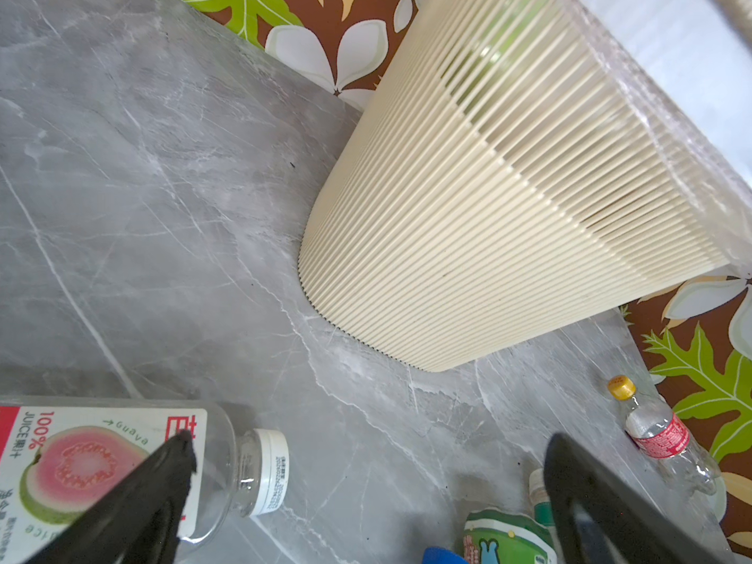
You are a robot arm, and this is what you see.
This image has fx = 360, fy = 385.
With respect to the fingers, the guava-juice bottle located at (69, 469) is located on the left.
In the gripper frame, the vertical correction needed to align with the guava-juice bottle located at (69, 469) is 52 millimetres down.
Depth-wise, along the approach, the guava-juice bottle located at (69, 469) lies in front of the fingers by 31 millimetres.
